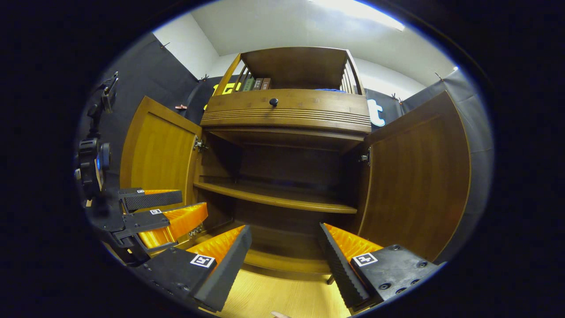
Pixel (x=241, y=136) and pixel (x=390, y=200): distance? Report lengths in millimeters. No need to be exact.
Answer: 523
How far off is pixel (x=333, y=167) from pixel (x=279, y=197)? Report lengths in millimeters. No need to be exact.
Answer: 355
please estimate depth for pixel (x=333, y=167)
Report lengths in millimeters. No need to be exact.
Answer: 650
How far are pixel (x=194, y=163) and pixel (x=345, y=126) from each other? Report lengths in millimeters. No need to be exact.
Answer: 491
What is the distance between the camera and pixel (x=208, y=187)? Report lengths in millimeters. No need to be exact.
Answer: 408
